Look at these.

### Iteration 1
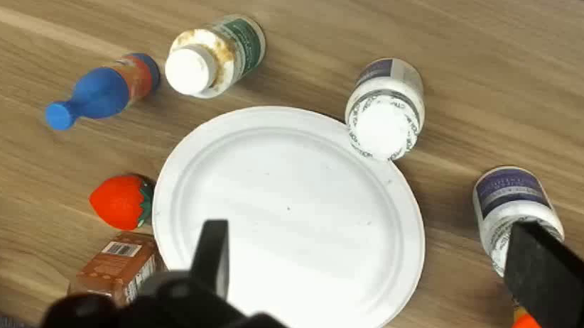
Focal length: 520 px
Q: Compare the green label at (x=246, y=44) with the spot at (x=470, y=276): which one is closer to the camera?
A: green label at (x=246, y=44)

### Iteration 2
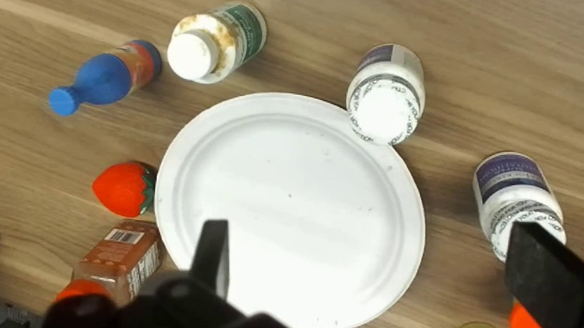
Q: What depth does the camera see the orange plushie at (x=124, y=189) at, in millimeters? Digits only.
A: 412
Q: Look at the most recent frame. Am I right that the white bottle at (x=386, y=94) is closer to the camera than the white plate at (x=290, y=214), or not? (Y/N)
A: Y
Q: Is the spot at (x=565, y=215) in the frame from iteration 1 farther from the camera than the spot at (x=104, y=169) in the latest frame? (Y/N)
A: N
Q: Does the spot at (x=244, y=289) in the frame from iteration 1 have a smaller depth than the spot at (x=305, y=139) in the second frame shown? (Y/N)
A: N
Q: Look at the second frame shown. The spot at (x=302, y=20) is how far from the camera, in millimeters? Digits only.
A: 366
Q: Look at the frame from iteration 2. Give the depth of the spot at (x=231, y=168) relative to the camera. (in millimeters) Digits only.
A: 422
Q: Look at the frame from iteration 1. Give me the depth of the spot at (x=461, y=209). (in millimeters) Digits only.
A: 390
